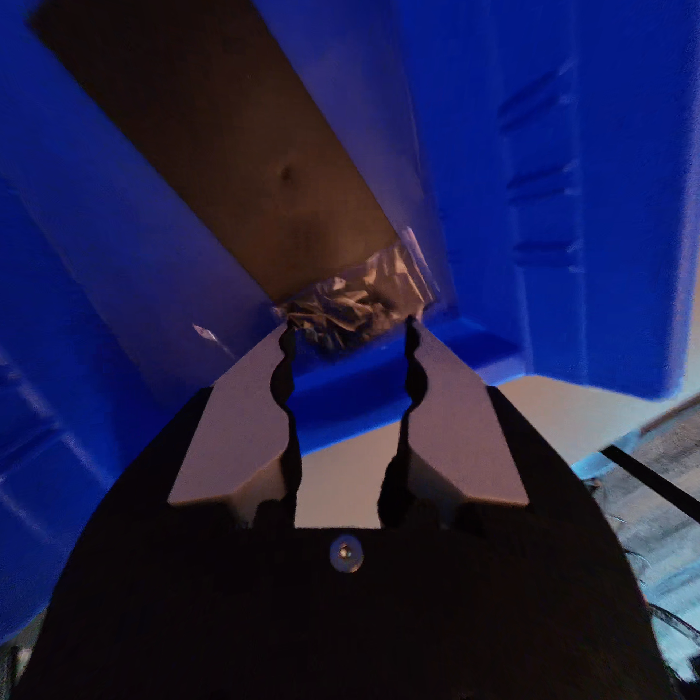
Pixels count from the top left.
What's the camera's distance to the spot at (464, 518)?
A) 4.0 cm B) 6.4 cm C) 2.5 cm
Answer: B
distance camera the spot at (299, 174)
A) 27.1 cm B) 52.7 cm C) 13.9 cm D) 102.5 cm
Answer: C
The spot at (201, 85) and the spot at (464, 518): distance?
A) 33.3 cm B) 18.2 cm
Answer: B
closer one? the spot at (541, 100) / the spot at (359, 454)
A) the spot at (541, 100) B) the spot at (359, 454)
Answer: A
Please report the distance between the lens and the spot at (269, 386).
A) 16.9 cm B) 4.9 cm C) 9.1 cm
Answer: C
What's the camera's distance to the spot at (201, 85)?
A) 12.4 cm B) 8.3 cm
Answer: A
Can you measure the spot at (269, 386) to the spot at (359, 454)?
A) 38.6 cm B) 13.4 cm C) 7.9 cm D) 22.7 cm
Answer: B
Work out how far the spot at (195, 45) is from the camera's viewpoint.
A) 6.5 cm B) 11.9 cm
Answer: B
